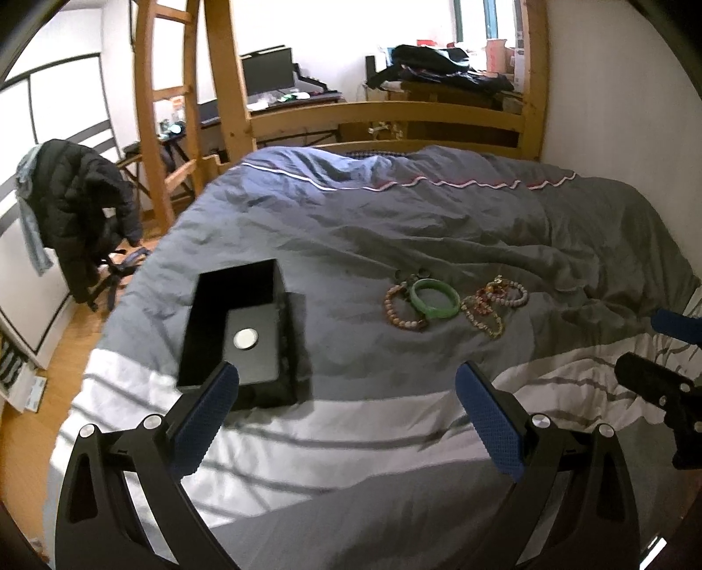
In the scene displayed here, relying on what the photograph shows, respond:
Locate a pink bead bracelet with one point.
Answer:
(400, 308)

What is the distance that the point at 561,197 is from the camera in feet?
1.64

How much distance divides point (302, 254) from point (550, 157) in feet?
3.37

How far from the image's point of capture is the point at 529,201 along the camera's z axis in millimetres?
493

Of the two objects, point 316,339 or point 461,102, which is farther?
point 461,102

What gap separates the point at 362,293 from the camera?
0.38 meters

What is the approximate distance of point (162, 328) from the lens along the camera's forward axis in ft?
1.06

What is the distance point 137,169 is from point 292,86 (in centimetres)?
138.8

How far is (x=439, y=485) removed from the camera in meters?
0.16

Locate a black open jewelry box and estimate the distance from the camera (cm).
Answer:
[246,333], 34.1 cm

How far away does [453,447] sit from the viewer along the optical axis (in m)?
0.20

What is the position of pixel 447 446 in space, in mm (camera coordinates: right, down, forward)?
(88, 137, 200)

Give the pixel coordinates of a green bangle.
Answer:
(435, 298)

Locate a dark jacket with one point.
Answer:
(79,211)

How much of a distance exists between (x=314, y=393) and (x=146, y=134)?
0.69 metres

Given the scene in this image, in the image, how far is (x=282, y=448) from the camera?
0.23 metres

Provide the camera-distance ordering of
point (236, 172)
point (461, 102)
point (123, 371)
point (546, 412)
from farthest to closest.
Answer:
1. point (461, 102)
2. point (236, 172)
3. point (123, 371)
4. point (546, 412)

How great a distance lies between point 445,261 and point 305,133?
186.5cm

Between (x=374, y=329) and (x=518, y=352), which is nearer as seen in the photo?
(x=518, y=352)

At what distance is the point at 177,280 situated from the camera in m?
0.38

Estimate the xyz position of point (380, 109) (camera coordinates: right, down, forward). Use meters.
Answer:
(0.103, -0.587, 0.724)
